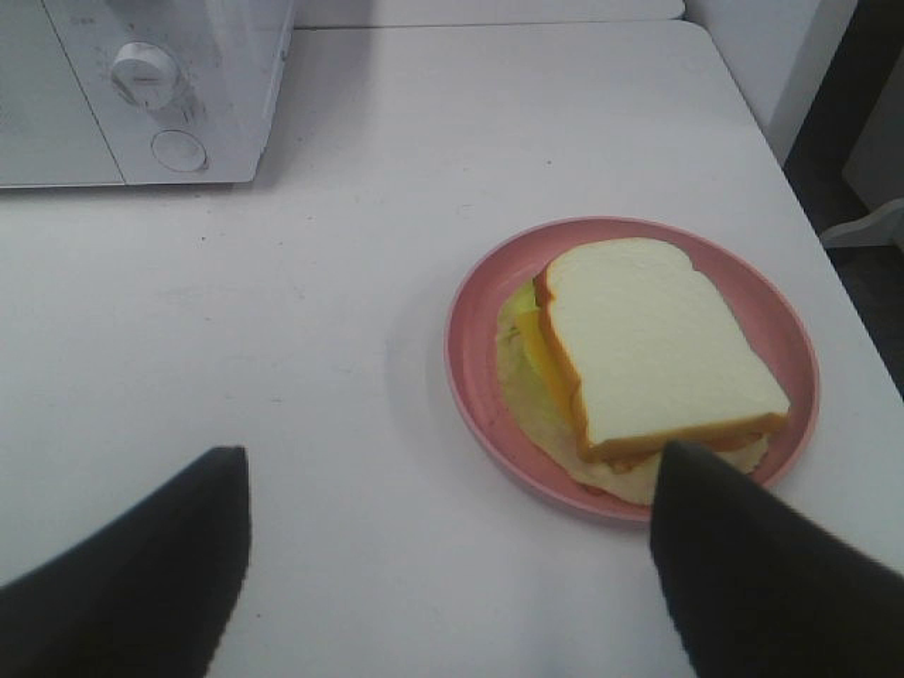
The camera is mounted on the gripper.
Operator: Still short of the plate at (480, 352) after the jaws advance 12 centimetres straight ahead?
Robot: yes
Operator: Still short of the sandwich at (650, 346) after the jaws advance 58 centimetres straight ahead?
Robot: no
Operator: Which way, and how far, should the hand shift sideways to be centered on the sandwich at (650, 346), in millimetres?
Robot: 109 millimetres to the right
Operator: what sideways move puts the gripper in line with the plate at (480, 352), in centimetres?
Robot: 2.3 centimetres to the right
